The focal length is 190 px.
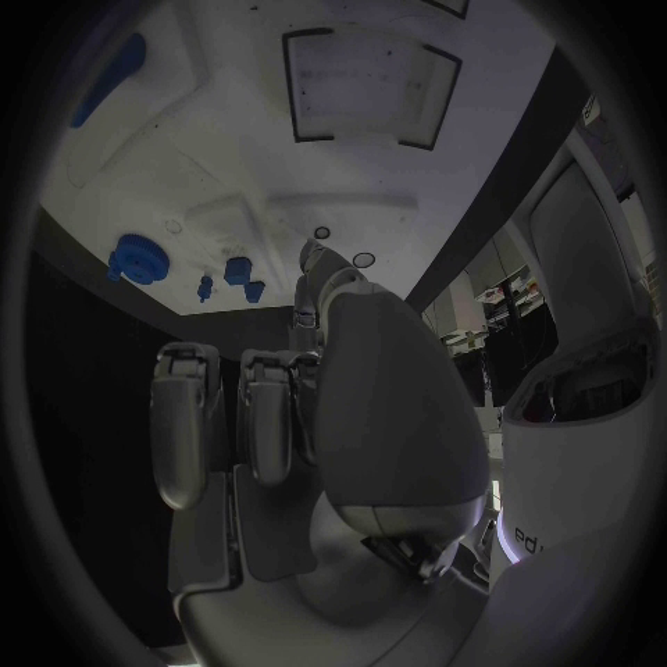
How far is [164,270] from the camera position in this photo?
0.469ft

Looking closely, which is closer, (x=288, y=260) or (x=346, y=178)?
(x=346, y=178)

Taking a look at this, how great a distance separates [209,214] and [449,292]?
1.618m

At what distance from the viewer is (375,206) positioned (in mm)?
116

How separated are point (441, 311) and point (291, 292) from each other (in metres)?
1.558

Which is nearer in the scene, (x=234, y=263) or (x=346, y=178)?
(x=346, y=178)

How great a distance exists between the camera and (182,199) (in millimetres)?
97

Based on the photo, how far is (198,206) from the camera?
107 mm

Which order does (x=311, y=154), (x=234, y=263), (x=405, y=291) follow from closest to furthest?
(x=311, y=154), (x=234, y=263), (x=405, y=291)

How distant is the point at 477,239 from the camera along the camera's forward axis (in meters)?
0.150

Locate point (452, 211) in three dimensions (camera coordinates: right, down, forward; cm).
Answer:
(10.2, -8.0, 12.2)

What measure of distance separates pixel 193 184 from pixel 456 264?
269 millimetres

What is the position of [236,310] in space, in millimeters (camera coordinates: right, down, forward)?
(-150, -29, 280)

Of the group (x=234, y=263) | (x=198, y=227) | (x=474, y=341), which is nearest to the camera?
(x=198, y=227)

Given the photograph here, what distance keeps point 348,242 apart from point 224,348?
1.579 feet

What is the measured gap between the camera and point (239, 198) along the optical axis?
109 millimetres

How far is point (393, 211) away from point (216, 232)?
139 millimetres

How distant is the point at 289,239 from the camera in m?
0.143

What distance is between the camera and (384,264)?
17.9 cm

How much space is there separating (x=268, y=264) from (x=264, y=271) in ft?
0.039

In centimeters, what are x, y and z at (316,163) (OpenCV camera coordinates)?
(-0.8, -8.3, 9.5)

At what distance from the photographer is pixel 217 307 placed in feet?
0.842
